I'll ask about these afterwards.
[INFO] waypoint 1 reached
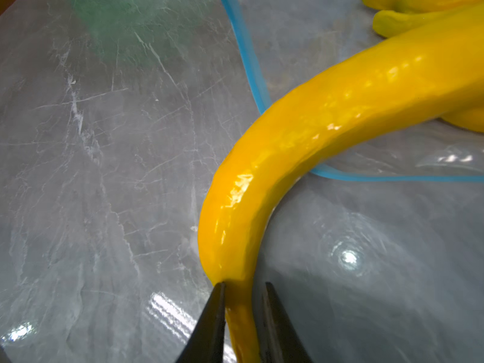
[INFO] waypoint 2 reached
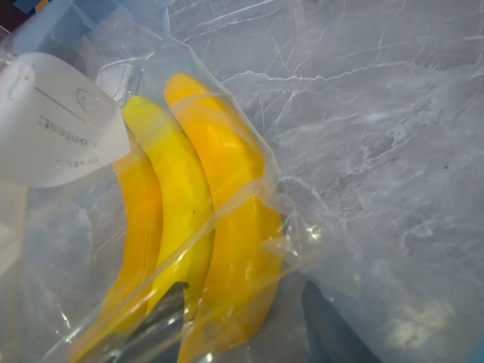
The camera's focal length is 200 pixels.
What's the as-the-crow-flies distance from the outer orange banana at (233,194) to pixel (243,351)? A straight line from the outer orange banana at (233,194) to pixel (243,351) would be 3.1 in long.
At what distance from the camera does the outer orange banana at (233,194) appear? The depth of the outer orange banana at (233,194) is 4.2 in.
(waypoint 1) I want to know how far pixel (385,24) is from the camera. By my estimate, pixel (385,24) is 5.6 in from the camera.
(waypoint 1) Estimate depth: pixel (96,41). The camera is separated from pixel (96,41) by 10.5 in.
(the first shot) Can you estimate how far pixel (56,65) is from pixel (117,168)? The actual distance between pixel (117,168) and pixel (56,65) is close to 8.6 in.
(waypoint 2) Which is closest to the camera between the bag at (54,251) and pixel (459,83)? Of pixel (459,83) and the bag at (54,251), the one nearer the lens is pixel (459,83).
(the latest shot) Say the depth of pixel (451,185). The camera is separated from pixel (451,185) by 4.2 in.
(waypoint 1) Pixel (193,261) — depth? The photo places pixel (193,261) at a depth of 5.0 in.
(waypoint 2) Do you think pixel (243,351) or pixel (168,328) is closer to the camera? From the camera's viewpoint, the closer of pixel (243,351) and pixel (168,328) is pixel (168,328).
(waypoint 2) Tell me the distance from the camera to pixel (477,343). The camera depth at pixel (477,343) is 3.4 in.
